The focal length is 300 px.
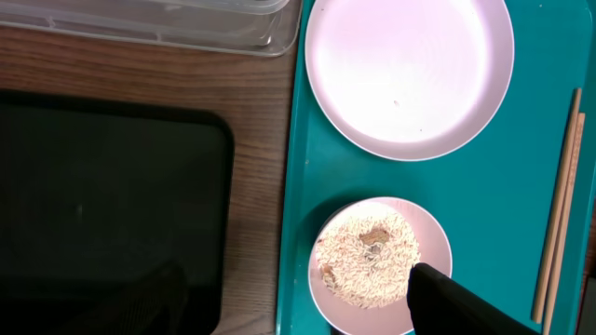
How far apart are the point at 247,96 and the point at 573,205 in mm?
338

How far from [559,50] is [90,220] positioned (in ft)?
1.520

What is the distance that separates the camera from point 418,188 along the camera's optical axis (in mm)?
288

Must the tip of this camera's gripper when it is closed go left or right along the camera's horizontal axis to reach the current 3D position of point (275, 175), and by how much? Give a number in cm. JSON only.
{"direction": "left", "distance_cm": 2.1}

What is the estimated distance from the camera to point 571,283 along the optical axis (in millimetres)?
301

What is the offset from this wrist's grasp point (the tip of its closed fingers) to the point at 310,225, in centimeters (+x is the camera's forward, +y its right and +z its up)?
(18.6, 1.1, -1.9)

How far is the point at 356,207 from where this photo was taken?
0.917 feet

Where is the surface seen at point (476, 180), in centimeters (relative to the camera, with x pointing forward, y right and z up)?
(29.3, 17.3, -1.1)

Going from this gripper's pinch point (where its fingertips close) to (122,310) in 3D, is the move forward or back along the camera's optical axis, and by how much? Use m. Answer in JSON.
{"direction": "back", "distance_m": 0.033}

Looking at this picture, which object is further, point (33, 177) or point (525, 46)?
point (525, 46)

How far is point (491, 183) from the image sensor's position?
295 mm

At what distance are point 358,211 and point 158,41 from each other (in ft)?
0.752

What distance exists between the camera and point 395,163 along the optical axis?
0.284 metres

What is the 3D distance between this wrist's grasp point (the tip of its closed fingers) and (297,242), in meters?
0.189

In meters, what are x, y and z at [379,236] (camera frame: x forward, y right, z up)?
(0.272, 0.072, -0.061)

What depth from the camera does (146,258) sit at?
0.269m

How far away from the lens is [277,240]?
0.927ft

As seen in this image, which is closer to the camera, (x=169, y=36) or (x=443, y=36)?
(x=169, y=36)

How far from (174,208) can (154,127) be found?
0.074 m

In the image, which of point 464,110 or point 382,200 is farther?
point 464,110

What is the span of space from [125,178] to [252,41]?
0.162 meters

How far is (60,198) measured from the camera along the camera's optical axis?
257 mm

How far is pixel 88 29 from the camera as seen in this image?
249mm

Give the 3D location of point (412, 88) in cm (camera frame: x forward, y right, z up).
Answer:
(27.7, 10.4, 7.3)

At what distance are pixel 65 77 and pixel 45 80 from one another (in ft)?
0.054
